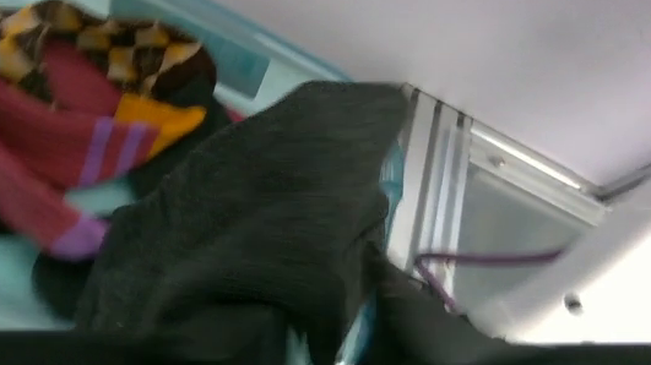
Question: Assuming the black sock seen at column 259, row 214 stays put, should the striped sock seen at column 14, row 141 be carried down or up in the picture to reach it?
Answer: down

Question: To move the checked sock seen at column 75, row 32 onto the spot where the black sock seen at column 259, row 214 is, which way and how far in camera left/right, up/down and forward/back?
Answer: right by 163 mm, down by 119 mm and back by 221 mm

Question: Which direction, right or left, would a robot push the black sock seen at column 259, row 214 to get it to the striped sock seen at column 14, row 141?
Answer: left

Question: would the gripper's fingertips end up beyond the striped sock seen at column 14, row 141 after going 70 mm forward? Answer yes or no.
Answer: no

